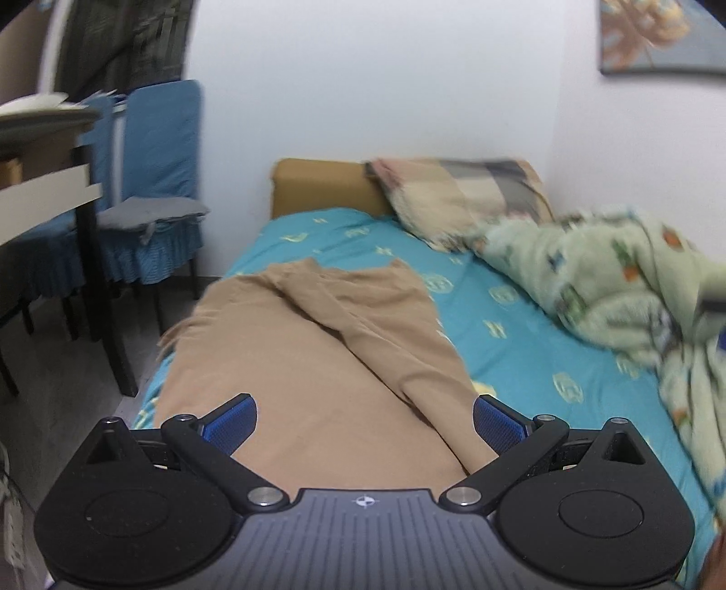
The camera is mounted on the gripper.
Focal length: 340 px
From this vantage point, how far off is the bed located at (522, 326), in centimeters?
59 cm
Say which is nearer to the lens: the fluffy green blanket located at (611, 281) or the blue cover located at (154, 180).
the fluffy green blanket
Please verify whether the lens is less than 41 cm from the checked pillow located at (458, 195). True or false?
false
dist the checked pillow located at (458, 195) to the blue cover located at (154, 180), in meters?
1.13 m
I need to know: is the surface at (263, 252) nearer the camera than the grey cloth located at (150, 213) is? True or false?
true
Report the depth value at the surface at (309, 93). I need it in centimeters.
104 cm
